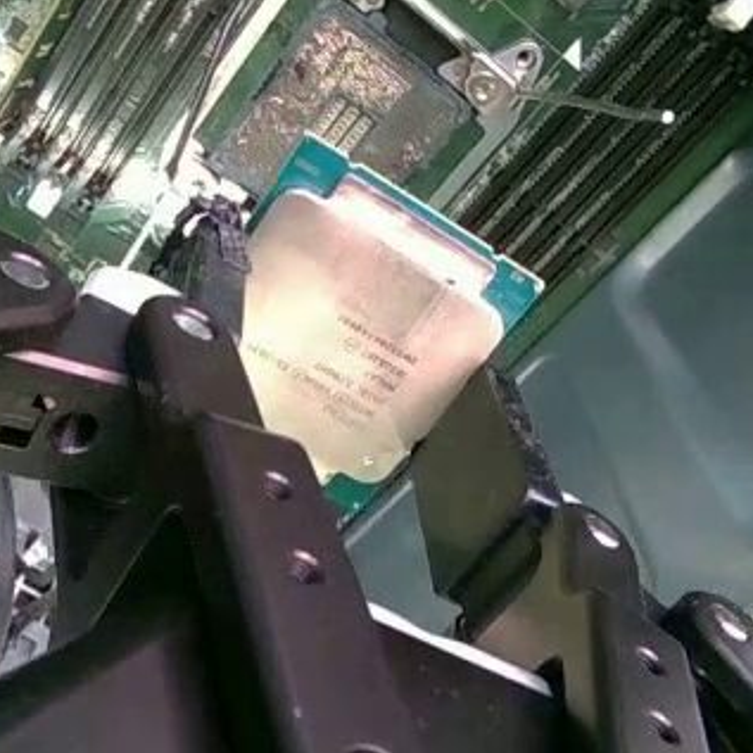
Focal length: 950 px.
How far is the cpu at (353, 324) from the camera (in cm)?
16.1
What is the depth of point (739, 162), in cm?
26.3
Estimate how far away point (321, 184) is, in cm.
14.3
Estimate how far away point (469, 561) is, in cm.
13.5
